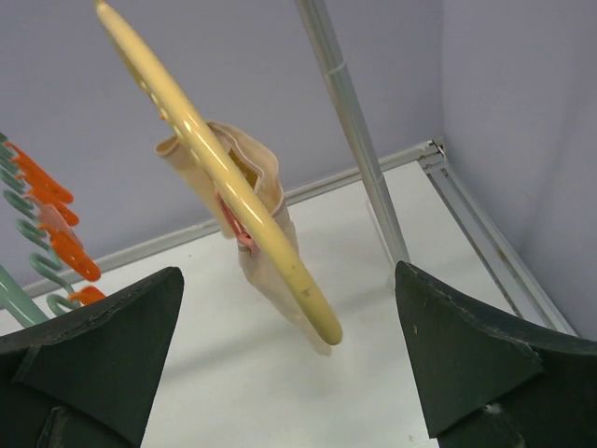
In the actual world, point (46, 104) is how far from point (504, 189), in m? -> 0.718
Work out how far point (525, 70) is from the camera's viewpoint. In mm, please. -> 419
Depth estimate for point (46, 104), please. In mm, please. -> 558
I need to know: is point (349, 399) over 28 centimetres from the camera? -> yes
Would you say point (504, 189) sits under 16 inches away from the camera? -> no
